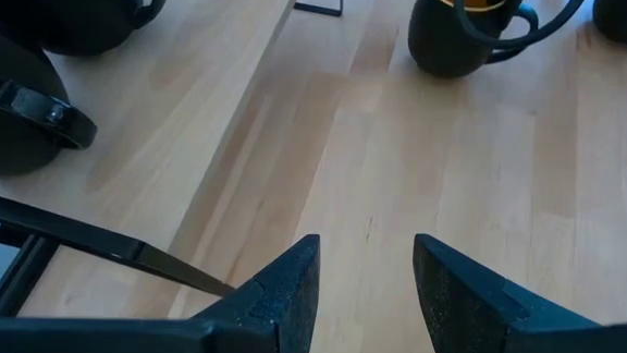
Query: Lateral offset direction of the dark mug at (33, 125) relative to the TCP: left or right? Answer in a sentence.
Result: It's left for the dark mug at (33, 125).
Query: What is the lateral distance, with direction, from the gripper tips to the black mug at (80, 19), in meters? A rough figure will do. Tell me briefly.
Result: 0.19 m left.
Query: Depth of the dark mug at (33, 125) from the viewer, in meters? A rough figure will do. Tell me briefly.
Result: Approximately 0.20 m.
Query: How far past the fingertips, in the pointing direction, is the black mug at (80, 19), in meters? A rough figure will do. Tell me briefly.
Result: 0.17 m from the fingertips.
